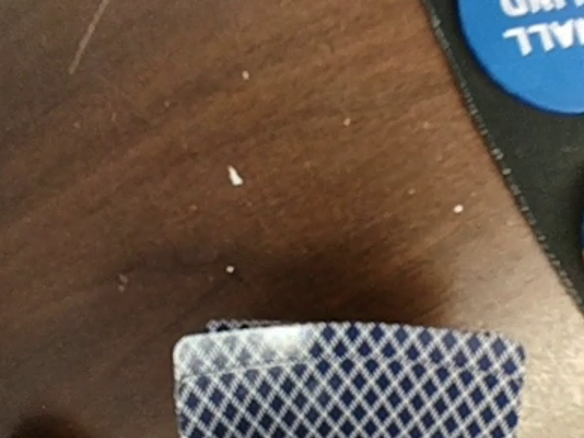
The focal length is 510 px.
The distance between the lens and point <178, 182> is 120 mm.
Relative to the camera, point <554, 226> sits at a depth of 105 mm.
Looking through the camera, point <530, 205> is about 106 mm away.
The distance from the camera to point <235, 425> is 76 mm.
The segment joining point <568, 343> and point <530, 205> has a length of 36 mm.
Measured from the camera, point <468, 158> is 110 mm away.
Point <14, 142> sits 126 mm from the camera.
The straight-line distance between point <178, 182> and point <554, 226> is 89 mm.
